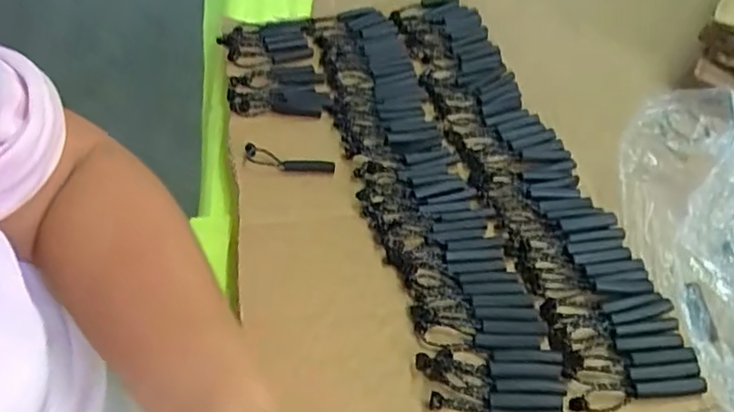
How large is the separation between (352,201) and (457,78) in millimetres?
157

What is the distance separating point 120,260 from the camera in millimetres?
283

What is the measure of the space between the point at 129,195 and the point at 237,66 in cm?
23.4

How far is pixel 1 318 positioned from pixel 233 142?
0.815 feet

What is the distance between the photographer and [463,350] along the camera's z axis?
344 mm

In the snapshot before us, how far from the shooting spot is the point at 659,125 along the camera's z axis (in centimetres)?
42.8

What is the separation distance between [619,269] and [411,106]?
202 mm

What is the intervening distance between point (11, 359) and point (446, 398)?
0.205 m

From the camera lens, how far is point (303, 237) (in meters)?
0.403

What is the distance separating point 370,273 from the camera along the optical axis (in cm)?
38.5

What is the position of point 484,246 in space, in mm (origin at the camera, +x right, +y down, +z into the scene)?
(76, 26, 393)

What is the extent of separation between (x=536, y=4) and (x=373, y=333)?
20.12 inches

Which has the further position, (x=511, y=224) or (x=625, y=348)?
(x=511, y=224)

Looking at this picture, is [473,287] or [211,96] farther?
[211,96]

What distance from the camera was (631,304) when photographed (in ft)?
1.168

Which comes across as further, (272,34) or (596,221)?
(272,34)

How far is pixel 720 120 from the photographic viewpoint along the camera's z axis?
441 mm

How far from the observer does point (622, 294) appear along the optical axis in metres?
0.361

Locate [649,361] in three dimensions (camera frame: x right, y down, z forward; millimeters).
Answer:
(153, 85, 330)

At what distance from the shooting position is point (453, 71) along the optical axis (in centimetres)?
51.7

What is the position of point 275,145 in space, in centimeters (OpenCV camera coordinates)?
(-6.8, -4.5, 45.4)

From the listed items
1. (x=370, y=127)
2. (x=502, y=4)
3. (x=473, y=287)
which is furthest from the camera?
(x=502, y=4)

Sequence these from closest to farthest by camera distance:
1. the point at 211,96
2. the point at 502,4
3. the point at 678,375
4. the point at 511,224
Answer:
1. the point at 678,375
2. the point at 511,224
3. the point at 211,96
4. the point at 502,4
